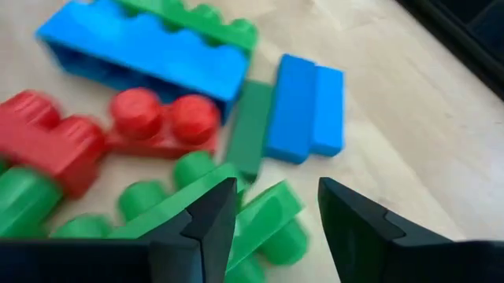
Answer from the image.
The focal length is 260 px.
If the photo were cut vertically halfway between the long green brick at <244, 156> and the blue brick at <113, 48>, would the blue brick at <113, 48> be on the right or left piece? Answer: left
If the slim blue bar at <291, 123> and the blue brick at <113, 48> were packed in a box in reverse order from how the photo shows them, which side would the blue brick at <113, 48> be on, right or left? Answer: right
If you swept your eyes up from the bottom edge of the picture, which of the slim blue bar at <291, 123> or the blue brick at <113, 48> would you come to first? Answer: the slim blue bar
